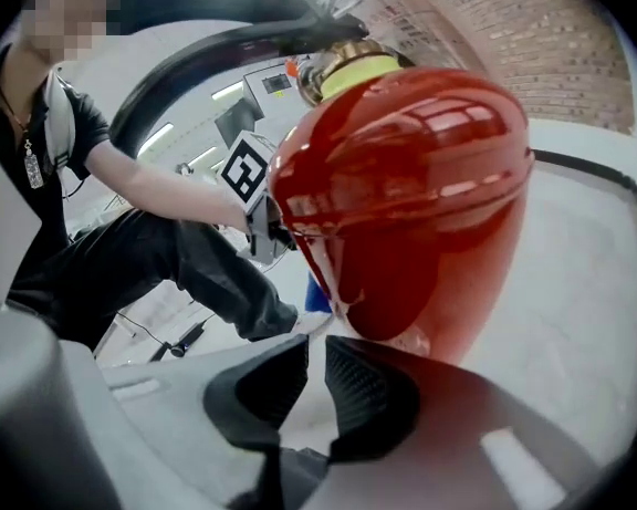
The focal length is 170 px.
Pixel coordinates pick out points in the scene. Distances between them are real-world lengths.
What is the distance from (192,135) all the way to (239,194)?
5902mm

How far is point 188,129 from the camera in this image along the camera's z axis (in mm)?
3168

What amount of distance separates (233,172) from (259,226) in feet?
0.22

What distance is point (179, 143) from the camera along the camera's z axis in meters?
3.37

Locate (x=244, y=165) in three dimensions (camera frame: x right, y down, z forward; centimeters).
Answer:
(-7.7, -9.4, 15.4)

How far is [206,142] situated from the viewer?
421.6cm

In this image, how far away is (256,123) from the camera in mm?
807

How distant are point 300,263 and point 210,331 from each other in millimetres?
510

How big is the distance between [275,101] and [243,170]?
1336 millimetres

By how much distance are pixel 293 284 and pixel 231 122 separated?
5.459ft

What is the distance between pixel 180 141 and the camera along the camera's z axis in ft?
10.91

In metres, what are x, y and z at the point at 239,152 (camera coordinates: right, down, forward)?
(-0.084, -0.109, 0.150)

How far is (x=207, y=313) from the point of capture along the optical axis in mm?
750

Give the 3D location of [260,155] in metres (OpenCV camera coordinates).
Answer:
(-0.057, -0.099, 0.146)

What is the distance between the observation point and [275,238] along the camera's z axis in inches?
8.27

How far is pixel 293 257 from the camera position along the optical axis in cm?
87.9

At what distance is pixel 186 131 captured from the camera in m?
3.16

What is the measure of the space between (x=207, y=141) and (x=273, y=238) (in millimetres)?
6526
